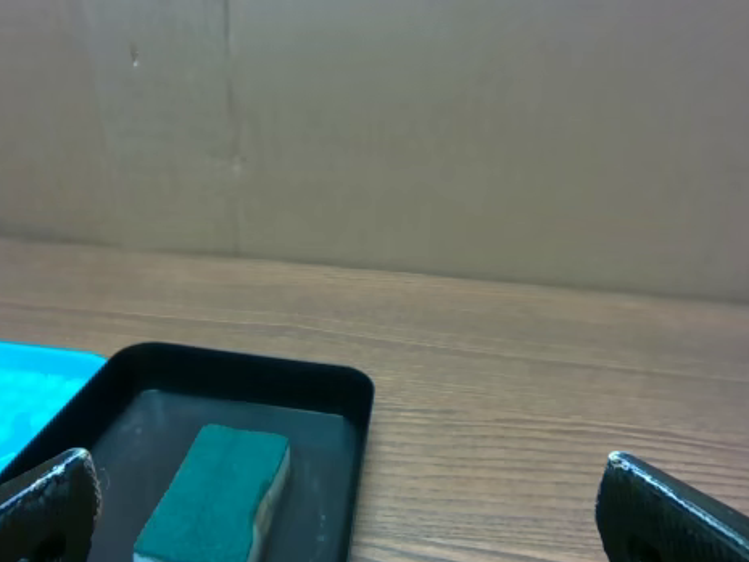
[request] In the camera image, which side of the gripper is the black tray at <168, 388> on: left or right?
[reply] left
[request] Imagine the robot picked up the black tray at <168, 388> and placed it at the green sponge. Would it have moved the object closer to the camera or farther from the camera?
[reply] closer
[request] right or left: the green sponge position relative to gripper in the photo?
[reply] left
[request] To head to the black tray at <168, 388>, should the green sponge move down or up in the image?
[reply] up
